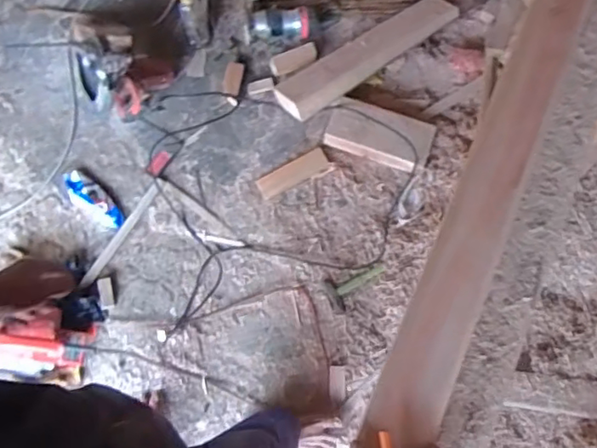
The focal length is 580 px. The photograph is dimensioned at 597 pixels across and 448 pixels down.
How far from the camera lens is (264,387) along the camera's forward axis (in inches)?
54.18

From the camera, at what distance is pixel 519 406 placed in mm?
1181

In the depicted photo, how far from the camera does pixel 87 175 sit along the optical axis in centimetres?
150.6

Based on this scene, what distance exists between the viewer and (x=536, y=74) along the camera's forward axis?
2.582 ft

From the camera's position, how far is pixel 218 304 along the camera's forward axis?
1.417 m

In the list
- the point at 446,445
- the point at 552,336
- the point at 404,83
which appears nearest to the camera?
the point at 446,445

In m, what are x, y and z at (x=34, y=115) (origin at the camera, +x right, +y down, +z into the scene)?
(-0.700, -0.287, 1.547)

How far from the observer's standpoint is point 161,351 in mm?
1383

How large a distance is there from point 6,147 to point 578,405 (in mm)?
1463

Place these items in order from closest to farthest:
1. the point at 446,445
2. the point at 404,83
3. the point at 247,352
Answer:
the point at 446,445, the point at 247,352, the point at 404,83

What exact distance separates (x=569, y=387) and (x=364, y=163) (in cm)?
69.9

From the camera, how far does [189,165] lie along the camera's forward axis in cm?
150.8

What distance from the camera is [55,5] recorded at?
5.380 ft

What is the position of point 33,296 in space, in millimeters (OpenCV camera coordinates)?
(-322, 88, 709)

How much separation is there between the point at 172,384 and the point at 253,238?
395 mm

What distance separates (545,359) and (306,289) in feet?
1.808

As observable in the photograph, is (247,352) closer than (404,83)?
Yes

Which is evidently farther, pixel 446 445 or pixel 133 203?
pixel 133 203

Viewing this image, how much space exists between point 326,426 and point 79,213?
2.601 ft

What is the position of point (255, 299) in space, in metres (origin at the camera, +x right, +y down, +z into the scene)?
(-0.105, 0.183, 1.420)

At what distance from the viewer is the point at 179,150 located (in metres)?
1.515

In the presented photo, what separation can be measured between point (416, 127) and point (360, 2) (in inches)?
16.37

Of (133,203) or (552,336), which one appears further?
(133,203)
